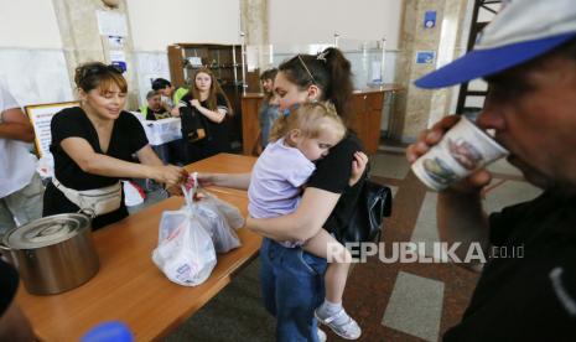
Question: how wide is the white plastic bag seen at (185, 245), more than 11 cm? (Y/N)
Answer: Y.

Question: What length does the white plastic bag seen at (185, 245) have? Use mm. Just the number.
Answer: 331

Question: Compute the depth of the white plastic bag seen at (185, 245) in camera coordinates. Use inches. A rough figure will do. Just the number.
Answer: 50

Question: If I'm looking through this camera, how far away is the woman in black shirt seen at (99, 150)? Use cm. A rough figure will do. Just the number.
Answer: 173

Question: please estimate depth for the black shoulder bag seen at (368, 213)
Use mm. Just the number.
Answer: 1416

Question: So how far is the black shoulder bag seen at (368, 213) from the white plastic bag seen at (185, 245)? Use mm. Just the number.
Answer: 667

